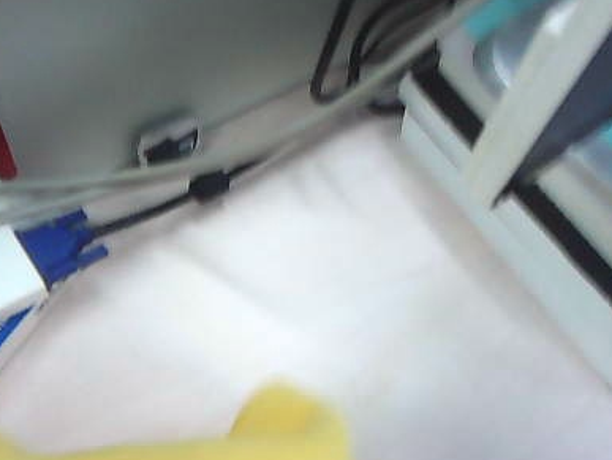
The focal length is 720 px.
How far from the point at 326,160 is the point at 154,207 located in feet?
0.400

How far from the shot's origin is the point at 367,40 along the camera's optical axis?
47.5cm

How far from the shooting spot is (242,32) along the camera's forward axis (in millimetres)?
404

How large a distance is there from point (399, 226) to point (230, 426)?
16.3 cm

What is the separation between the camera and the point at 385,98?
480mm

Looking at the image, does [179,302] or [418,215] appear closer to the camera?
[179,302]

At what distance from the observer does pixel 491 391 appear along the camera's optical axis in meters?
0.408

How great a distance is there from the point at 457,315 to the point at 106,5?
258mm

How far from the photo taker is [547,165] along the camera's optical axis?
0.258 m

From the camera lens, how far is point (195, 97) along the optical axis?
0.428 meters

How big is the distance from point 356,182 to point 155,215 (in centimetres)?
13.3

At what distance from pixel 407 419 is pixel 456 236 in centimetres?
12.4

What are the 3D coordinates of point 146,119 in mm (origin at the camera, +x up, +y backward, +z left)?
(65, -418, 93)

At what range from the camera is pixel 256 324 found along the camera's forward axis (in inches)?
15.96

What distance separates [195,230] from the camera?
1.406ft

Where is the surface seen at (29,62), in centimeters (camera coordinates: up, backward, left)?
(7.7, -32.9, 12.7)

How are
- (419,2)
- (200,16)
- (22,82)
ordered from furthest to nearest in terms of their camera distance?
1. (419,2)
2. (200,16)
3. (22,82)

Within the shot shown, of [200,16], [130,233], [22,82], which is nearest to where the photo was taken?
[22,82]

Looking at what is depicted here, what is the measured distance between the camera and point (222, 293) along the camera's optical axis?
0.411 meters

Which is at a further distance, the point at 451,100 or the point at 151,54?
the point at 451,100

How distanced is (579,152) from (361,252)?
13.6 cm

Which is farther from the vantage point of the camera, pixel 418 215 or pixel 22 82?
pixel 418 215

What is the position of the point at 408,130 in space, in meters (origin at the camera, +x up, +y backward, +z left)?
(0.066, -0.473, -0.067)
